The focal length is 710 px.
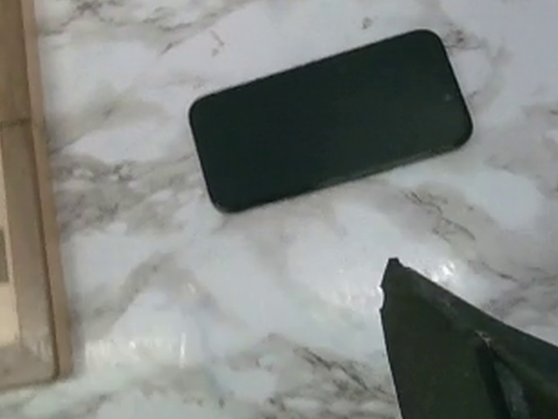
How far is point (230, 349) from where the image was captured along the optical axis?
1.265 feet

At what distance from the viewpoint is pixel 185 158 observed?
405 mm

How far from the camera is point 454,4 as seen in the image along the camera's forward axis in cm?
41.4

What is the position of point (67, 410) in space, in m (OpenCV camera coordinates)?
(-0.116, 0.111, 0.383)

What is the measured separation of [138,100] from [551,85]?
9.15 inches

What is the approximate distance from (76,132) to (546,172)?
26.4 cm

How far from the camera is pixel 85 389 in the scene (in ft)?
1.261

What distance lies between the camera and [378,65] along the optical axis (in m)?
0.401

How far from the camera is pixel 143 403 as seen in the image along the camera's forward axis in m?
0.382

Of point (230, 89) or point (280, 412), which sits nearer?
point (280, 412)

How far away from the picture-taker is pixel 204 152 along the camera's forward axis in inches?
15.72

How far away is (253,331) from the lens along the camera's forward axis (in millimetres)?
387

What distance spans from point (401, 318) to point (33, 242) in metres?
0.284

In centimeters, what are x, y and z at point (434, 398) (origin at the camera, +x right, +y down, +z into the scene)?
(2.5, 3.0, 11.7)

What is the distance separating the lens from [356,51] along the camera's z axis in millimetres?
403

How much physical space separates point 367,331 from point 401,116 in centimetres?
11.8

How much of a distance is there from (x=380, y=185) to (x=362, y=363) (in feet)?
0.317

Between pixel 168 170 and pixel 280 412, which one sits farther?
pixel 168 170

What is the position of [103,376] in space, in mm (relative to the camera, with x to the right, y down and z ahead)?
(-97, 92, 385)

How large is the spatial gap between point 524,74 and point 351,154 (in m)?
0.107

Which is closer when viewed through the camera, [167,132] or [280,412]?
[280,412]
